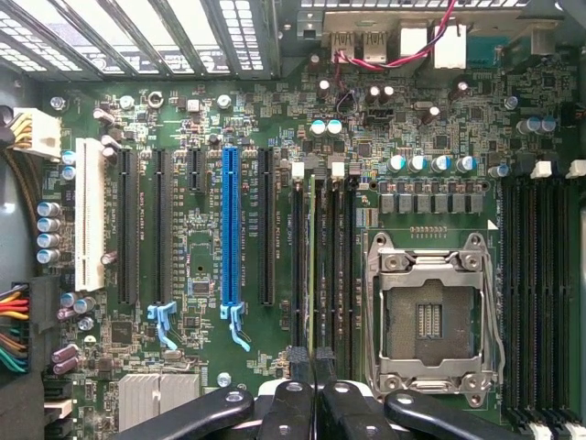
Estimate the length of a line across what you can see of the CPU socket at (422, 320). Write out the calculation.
Real size ≈ 7.7 cm
Edges: (367, 321), (496, 319)
Size in the image = √((496 - 367)² + (321 - 319)²) = 129 px
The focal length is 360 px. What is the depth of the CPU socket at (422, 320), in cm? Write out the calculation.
Depth = focal length × real size / size in the image = 360 × 7.7 / 129 = 21.5 cm
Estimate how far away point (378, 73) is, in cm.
21.6
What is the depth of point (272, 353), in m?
0.217
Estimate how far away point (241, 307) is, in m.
0.209
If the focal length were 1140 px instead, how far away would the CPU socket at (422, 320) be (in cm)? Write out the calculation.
Depth = focal length × real size / size in the image = 1140 × 7.7 / 129 = 68.0 cm
